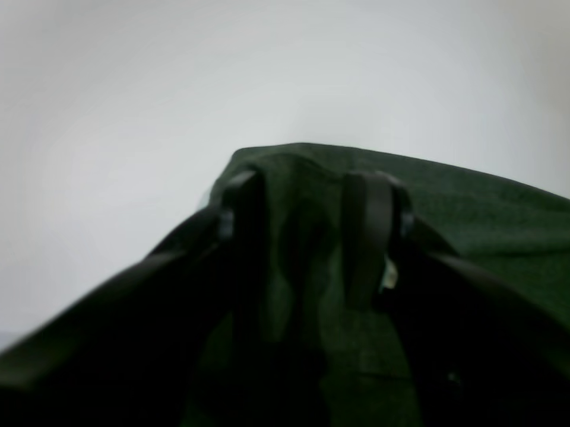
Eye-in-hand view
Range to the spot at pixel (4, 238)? 12.0 centimeters, roughly.
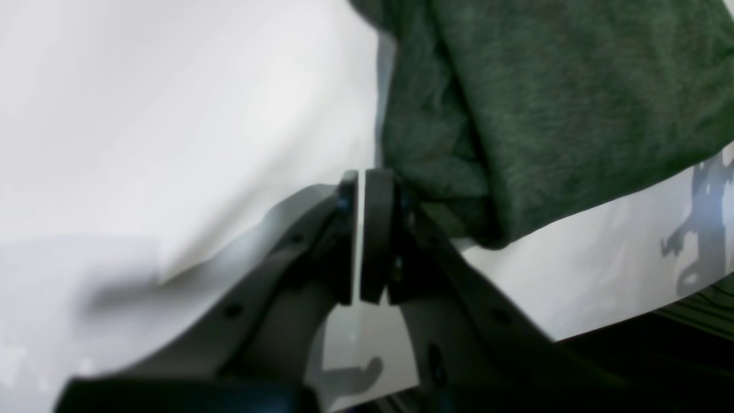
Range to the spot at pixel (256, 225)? 12.9 centimeters, roughly.
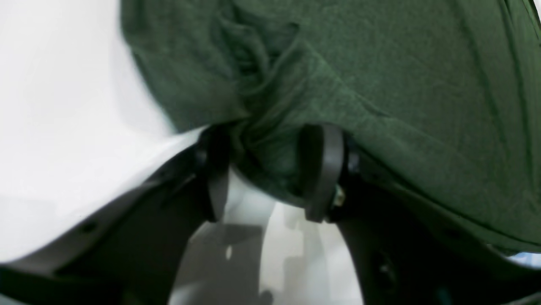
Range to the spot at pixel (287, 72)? 12.7 centimeters, roughly.
